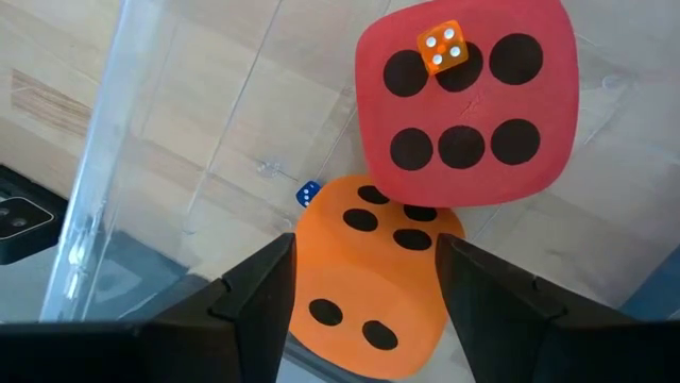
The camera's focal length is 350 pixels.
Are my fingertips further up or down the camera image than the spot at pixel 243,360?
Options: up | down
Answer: up
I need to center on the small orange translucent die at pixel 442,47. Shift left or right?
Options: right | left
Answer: right
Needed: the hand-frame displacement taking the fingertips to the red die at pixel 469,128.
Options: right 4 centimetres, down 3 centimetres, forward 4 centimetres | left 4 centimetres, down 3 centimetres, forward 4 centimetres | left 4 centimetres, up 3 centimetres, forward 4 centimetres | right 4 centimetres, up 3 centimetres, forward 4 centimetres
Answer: right 4 centimetres, up 3 centimetres, forward 4 centimetres
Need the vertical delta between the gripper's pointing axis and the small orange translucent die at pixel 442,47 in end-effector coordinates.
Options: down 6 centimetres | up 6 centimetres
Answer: up 6 centimetres
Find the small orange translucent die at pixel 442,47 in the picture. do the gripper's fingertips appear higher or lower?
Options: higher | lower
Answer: lower
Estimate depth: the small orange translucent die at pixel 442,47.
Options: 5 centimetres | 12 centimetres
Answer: 12 centimetres
